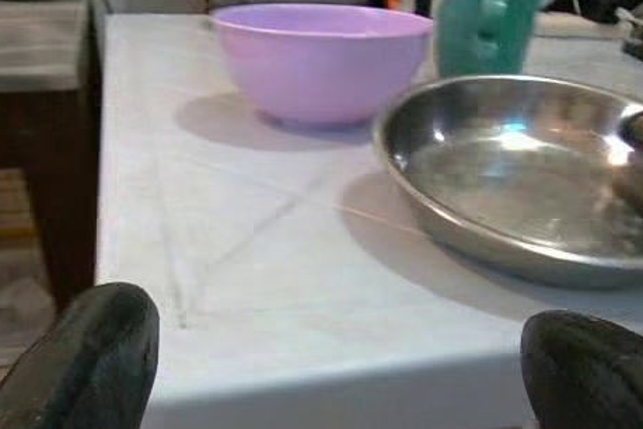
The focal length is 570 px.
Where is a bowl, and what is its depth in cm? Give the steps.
Position in the image: (313, 62)
Edge pixels: (228, 60), (417, 69)
Apparent span = √((417 − 228)² + (69 − 60)²) = 189 px
Actual span ≈ 11.6 cm
Distance from the camera = focal length × actual span / apparent span = 570 × 11.6 / 189 = 35.0 cm
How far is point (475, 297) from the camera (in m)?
0.210
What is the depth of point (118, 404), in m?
0.080
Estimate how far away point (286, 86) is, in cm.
33.9
